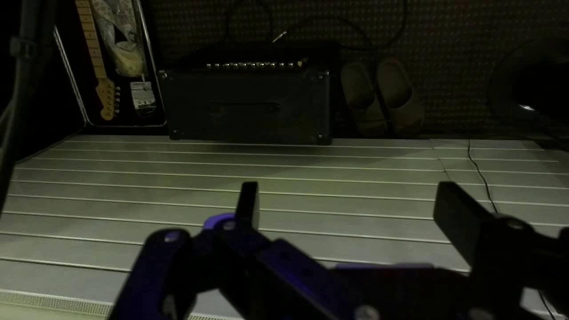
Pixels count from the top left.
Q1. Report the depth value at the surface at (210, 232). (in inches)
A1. 4.7 inches

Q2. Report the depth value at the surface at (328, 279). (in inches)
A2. 3.3 inches

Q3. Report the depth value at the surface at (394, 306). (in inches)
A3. 3.2 inches

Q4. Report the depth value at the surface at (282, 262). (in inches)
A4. 3.5 inches

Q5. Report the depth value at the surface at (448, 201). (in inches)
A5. 5.9 inches

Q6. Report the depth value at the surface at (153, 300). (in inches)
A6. 3.2 inches

